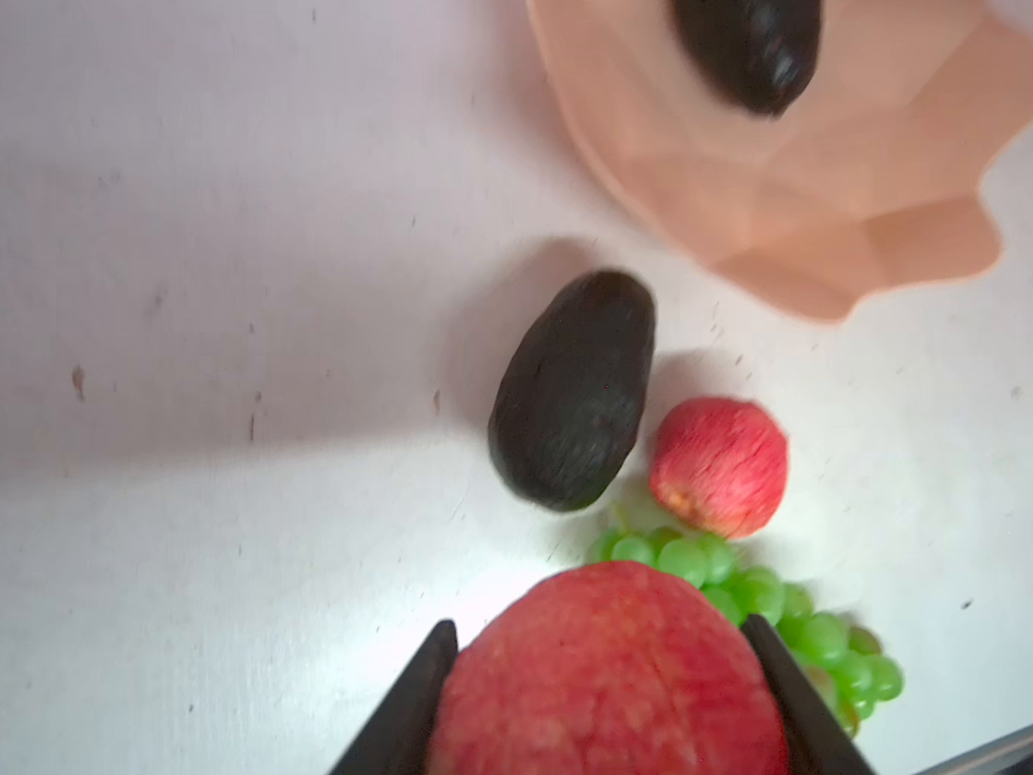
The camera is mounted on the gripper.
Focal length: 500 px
Do you think the dark avocado is narrow enough for the gripper fingers if they open to 4 cm?
A: No B: Yes
=> A
If the red apple is the reference, is the dark avocado closer to the camera or farther away?
A: closer B: farther
=> B
To get the red apple to the dark avocado, which way does it have to go in the frame: down or up?
A: down B: up
=> B
